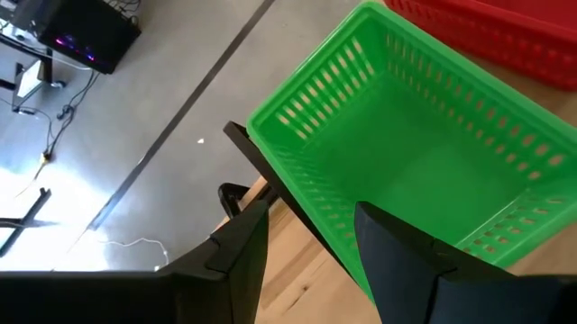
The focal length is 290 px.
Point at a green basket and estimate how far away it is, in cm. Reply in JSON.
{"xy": [424, 171], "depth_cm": 19.4}
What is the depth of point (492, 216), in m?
0.17
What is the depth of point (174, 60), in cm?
204.1
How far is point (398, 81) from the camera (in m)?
0.21
